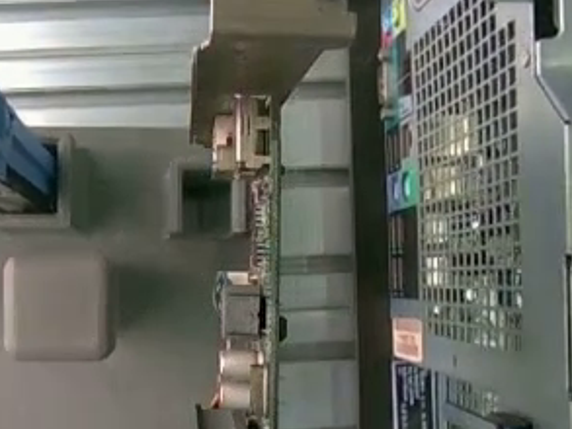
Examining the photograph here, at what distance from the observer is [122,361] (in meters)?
0.335

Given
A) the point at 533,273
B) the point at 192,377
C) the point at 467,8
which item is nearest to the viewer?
the point at 533,273

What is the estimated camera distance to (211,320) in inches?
13.49

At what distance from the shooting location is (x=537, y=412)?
0.207 metres

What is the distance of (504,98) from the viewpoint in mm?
234

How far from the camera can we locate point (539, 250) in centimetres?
20.8

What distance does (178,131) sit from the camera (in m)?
0.348

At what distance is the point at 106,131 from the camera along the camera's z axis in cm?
34.3

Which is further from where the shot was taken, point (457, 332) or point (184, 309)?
point (184, 309)

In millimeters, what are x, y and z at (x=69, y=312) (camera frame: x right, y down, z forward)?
(-57, 26, 197)

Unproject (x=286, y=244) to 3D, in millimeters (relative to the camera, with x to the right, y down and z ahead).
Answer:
(-1, 14, 356)

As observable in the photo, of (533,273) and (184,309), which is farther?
(184,309)

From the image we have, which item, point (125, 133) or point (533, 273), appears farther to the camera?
point (125, 133)

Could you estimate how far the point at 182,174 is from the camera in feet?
1.005

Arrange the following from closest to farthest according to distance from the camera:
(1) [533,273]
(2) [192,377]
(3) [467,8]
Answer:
(1) [533,273] → (3) [467,8] → (2) [192,377]

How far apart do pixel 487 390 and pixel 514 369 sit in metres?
0.022

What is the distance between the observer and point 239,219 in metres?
0.314

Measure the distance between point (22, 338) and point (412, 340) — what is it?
17.0 cm

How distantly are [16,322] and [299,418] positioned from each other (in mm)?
185

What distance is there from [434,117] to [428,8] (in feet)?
0.133

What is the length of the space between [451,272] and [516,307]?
52mm

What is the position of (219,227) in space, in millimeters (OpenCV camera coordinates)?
(-27, 6, 313)

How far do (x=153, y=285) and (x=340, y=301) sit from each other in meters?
0.086
